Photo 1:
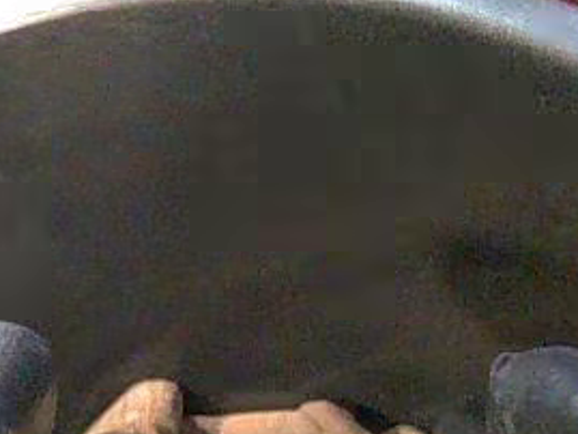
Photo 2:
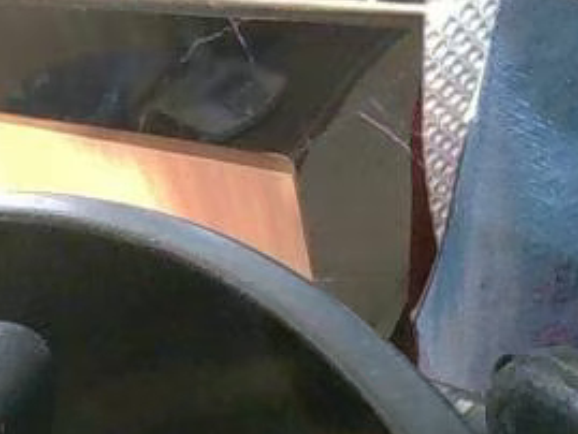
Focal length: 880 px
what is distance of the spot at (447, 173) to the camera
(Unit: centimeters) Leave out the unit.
42.9

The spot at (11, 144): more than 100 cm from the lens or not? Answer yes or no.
No

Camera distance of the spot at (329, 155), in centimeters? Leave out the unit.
48.1

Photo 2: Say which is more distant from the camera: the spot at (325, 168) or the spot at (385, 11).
spot at (325, 168)

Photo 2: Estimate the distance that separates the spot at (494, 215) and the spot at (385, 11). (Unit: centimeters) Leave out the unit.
11.6

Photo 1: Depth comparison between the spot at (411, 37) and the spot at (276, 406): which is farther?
spot at (276, 406)

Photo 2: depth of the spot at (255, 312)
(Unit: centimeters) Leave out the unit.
16.1

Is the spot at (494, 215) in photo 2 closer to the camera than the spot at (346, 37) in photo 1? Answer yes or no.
No

